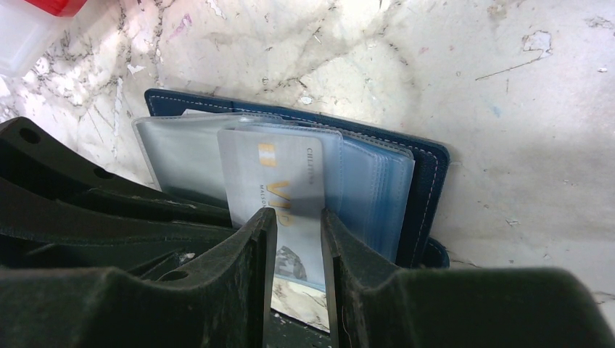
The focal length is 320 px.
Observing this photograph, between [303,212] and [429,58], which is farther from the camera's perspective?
[303,212]

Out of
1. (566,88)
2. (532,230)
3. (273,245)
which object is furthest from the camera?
(273,245)

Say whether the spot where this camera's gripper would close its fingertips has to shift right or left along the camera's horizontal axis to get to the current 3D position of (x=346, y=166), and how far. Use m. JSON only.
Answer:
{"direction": "right", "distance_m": 0.021}

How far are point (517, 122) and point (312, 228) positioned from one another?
0.097 m

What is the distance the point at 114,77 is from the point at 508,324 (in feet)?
0.838

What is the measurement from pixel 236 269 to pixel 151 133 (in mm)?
115

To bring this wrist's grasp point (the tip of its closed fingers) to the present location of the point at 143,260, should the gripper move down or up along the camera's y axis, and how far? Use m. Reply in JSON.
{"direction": "down", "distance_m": 0.022}

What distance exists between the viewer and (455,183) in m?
0.117

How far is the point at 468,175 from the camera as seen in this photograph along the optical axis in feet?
0.370

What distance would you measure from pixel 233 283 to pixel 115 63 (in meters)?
0.203

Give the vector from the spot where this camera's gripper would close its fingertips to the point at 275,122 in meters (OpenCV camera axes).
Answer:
(-0.010, -0.043, -0.006)

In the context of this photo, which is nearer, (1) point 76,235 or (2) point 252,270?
(2) point 252,270

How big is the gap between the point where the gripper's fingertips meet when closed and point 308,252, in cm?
2.8

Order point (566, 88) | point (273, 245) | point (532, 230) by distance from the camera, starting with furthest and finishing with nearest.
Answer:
point (273, 245) > point (532, 230) > point (566, 88)

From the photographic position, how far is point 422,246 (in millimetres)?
130

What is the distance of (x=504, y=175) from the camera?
106 millimetres

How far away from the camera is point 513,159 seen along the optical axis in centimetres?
10.3

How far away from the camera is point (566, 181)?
97 mm

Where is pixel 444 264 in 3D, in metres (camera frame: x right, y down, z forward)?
(0.057, 0.037, 0.131)

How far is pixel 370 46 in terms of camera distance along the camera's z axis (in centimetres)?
11.3

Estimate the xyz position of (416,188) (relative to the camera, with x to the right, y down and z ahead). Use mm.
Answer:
(41, 5, 121)

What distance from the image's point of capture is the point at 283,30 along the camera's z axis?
0.424 feet

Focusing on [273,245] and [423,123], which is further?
[273,245]

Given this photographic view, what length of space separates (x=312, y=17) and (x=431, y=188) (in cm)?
7.9

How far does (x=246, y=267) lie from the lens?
8.5cm

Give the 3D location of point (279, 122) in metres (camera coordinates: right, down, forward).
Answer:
(-0.014, -0.024, 0.143)

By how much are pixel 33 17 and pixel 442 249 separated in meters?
0.234
